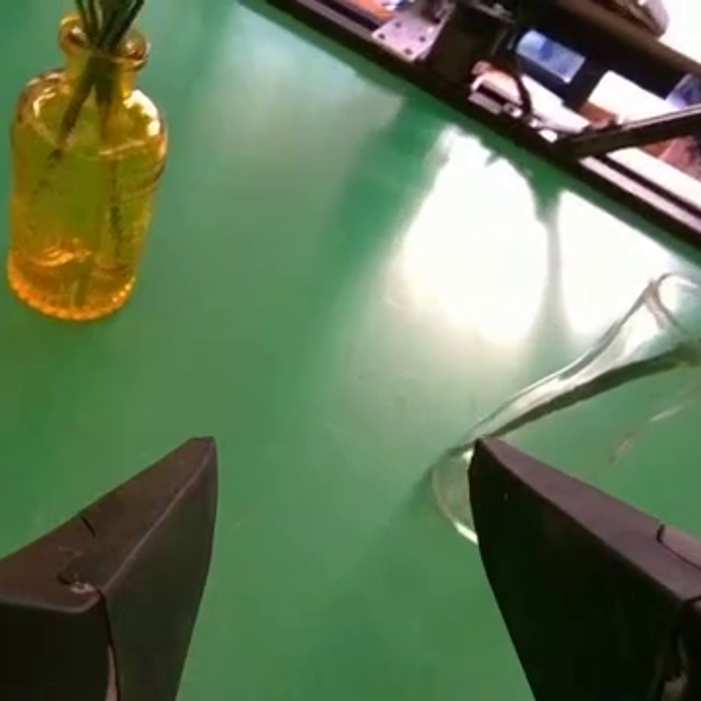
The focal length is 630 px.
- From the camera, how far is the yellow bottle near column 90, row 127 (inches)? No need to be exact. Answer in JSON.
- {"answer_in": 10}
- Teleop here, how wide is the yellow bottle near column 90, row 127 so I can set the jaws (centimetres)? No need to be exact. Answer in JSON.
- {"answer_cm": 6}
